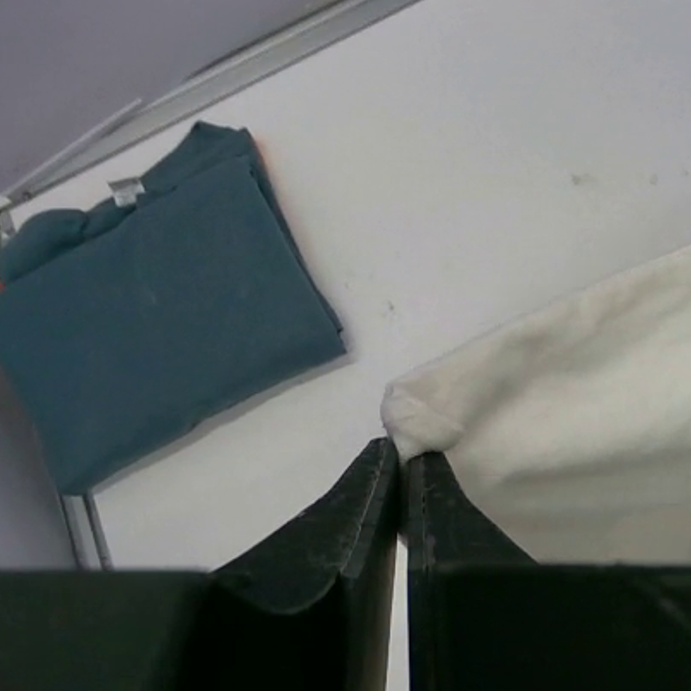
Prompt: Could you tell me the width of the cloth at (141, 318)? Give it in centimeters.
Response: Just about 25.7 centimeters.

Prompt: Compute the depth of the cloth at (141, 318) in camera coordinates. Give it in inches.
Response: Around 20.8 inches.

